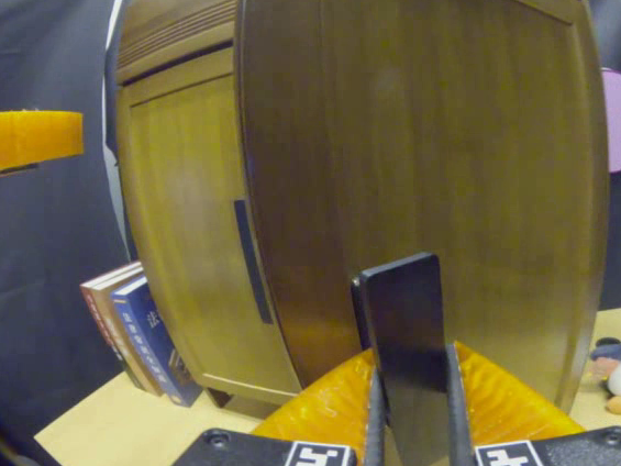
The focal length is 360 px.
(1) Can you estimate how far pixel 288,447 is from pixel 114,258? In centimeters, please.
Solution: 63.0 cm
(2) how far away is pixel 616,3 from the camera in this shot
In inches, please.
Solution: 14.4 in
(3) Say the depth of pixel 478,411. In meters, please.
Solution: 0.079 m
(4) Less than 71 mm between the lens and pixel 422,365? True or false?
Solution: false
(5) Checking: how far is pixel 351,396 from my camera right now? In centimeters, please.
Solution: 9.8 cm
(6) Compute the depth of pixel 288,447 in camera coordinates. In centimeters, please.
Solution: 7.1 cm
